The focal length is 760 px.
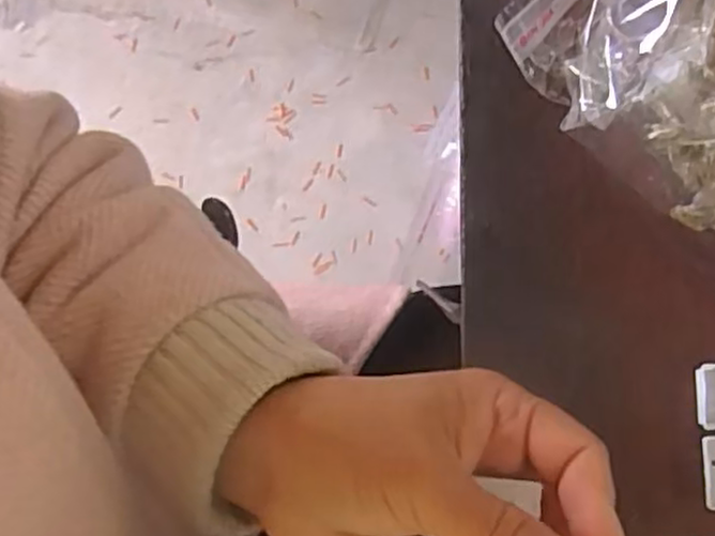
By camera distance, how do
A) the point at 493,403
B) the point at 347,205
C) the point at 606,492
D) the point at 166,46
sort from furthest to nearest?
the point at 166,46 > the point at 347,205 > the point at 493,403 > the point at 606,492

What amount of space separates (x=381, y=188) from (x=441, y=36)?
0.251 m

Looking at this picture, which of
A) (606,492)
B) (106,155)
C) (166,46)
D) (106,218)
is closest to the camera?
(606,492)

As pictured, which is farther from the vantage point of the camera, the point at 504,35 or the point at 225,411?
the point at 225,411

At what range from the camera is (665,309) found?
0.974ft

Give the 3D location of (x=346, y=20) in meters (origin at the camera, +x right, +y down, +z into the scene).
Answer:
(-0.011, -0.384, 1.184)

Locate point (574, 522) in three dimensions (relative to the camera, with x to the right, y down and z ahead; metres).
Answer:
(0.068, 0.079, 0.230)

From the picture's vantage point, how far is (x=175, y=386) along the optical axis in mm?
282

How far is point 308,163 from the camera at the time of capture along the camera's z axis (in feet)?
3.740

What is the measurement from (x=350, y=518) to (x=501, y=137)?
174mm

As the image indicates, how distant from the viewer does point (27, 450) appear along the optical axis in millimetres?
243

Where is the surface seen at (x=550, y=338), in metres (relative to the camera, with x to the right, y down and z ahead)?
(0.082, 0.030, 0.310)

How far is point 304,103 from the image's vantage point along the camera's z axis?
116.1cm

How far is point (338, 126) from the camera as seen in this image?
1.143m

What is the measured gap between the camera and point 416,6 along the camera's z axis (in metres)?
1.147

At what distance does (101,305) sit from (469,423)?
14.6 centimetres

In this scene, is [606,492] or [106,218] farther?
[106,218]

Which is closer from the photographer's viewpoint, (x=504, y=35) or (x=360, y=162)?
(x=504, y=35)

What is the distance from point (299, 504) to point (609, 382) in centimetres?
13.3

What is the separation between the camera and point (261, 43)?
119.8 cm

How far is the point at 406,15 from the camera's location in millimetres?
1153

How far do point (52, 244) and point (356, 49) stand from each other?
2.998 feet

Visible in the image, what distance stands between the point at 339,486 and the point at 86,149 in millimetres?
197
